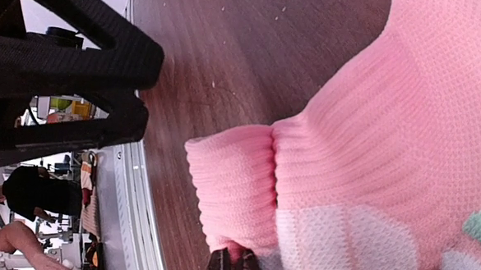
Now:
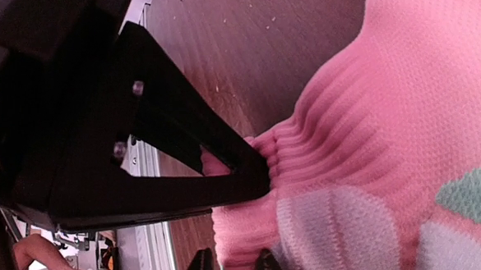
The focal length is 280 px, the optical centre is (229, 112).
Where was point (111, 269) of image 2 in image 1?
[95, 265]
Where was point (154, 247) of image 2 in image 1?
[141, 248]
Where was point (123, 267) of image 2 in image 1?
[108, 264]
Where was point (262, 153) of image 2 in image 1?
moved
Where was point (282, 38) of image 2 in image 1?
[295, 32]
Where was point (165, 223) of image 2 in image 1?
[153, 225]
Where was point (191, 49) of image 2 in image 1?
[183, 39]
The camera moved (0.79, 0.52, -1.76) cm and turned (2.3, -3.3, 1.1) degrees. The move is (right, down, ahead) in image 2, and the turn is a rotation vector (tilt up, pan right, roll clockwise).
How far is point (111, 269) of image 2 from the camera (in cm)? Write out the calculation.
In image 1: (95, 265)
Lens distortion: too large to triangulate
Depth by eye ≈ 46.8 cm
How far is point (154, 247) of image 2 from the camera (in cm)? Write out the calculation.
In image 1: (141, 248)
Lens distortion: too large to triangulate
Depth by eye ≈ 26.8 cm
